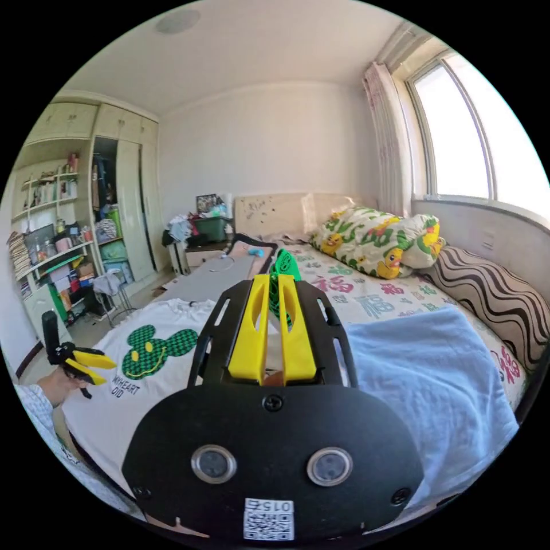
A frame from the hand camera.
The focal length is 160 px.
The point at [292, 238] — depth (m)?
approximately 2.074 m

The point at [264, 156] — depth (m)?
approximately 2.084 m

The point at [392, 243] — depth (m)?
approximately 0.863 m

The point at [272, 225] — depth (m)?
approximately 2.371 m

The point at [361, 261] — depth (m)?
approximately 1.050 m

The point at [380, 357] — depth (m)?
approximately 0.247 m

